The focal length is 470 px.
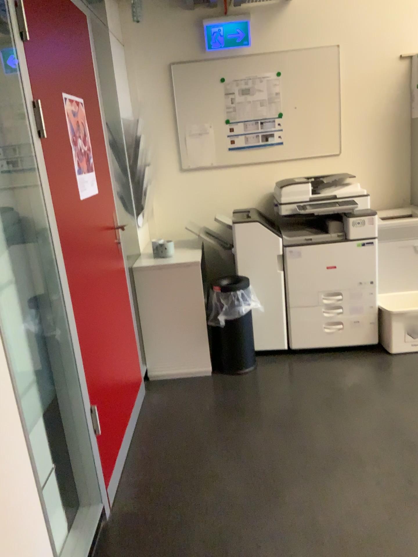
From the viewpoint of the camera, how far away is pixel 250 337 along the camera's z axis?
300 centimetres

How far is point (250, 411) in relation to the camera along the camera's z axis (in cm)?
256

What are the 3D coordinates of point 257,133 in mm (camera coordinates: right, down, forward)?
(362, -1035, 3453)

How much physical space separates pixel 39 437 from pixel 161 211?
2338 mm

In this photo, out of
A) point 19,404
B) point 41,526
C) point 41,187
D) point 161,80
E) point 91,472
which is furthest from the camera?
point 161,80

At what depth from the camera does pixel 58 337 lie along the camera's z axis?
166 centimetres

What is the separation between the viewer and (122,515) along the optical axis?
1902 millimetres

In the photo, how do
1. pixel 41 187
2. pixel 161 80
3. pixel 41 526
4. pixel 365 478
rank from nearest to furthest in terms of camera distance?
pixel 41 526 < pixel 41 187 < pixel 365 478 < pixel 161 80

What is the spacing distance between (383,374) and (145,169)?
85.9 inches

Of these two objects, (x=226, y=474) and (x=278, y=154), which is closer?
(x=226, y=474)

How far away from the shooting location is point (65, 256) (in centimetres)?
173

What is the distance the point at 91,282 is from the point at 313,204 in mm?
1741

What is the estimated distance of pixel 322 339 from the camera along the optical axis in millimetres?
3146

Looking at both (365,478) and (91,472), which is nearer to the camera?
(91,472)

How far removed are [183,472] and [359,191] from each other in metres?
2.12

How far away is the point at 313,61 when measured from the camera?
3.32 m

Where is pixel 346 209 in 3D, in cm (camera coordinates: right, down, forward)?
(91, -42, 307)

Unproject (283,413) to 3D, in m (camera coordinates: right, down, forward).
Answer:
(0.40, 0.76, 2.51)

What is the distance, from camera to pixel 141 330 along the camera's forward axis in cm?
295

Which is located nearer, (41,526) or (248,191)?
(41,526)

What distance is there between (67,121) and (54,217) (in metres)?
0.53

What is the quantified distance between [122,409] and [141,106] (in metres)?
2.22

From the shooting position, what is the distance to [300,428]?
7.75 feet
